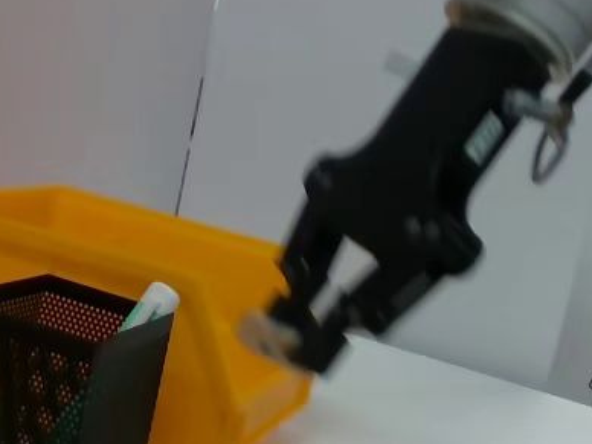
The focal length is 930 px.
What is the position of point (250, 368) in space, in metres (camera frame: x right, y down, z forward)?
(-0.029, 0.094, 0.597)

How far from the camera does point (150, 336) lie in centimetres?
41.5

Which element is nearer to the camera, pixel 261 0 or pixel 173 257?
pixel 173 257

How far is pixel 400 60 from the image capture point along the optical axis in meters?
0.876

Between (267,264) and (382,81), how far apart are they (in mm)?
345

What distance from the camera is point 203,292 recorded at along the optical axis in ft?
1.550

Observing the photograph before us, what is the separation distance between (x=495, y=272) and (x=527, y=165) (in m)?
0.104

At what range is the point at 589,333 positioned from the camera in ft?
8.178

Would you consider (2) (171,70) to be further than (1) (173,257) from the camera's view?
Yes

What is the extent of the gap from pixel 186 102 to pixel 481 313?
35.4 cm

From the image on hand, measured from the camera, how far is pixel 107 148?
820mm

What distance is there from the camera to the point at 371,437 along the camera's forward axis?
638 mm

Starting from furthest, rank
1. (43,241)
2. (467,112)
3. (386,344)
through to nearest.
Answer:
1. (386,344)
2. (43,241)
3. (467,112)

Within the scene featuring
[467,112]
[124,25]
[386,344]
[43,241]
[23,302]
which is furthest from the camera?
[386,344]

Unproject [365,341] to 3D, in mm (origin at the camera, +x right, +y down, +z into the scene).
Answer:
(66, 113, 878)

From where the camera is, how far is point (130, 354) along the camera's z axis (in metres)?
0.401

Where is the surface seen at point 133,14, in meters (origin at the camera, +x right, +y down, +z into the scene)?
(-0.138, -0.177, 0.804)

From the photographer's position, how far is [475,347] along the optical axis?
34.67 inches

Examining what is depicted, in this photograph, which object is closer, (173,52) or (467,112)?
(467,112)

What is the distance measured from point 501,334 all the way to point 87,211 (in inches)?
16.70

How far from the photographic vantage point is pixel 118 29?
791 millimetres

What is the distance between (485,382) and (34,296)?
19.26 inches

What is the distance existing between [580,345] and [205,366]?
86.64 inches
